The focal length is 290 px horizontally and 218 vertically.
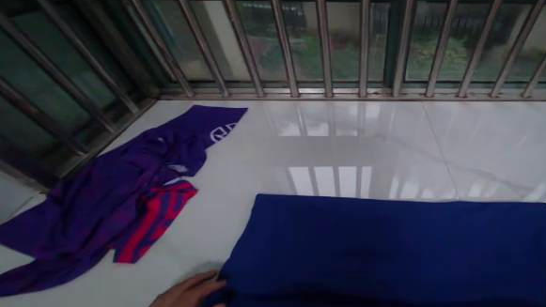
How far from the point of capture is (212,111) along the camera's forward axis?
2.886 ft

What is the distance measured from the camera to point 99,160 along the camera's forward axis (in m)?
0.797

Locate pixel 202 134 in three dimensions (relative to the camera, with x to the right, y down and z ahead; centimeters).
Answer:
(-15.5, -6.5, 79.5)

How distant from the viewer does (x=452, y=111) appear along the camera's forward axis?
815 mm

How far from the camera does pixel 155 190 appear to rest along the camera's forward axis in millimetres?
660

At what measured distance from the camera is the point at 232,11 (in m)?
0.677

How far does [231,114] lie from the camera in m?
0.870

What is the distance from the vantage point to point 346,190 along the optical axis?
139.5 cm

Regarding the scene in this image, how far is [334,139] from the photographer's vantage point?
1064mm

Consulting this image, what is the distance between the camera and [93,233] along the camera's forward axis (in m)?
0.619
